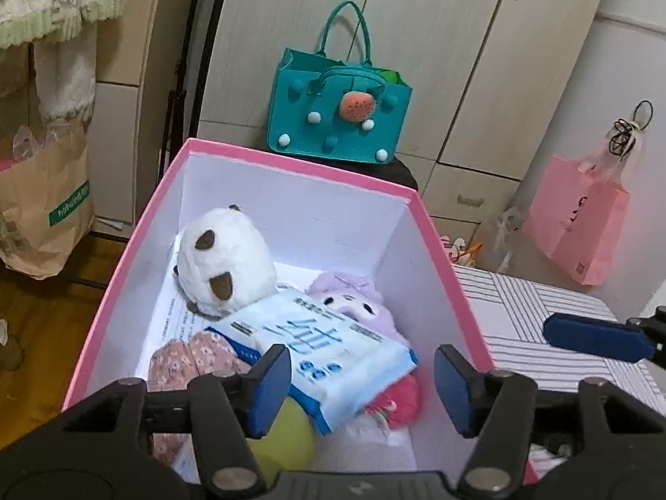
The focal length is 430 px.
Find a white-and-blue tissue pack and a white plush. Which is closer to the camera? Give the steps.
White-and-blue tissue pack: at (341, 361), depth ≈ 24.9 cm
White plush: at (239, 263), depth ≈ 30.3 cm
Depths: 24.9 < 30.3
Closer: white-and-blue tissue pack
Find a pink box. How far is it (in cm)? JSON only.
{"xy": [322, 218], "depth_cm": 38.6}
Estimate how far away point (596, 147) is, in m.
1.052
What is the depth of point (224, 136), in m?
1.058
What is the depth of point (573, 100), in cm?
120.2
